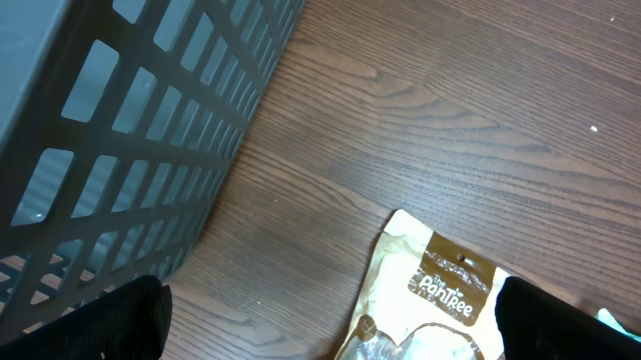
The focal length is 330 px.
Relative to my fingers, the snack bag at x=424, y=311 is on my right.
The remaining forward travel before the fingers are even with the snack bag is 14.7 centimeters.
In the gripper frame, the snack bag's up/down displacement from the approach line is 17.0 centimeters down.
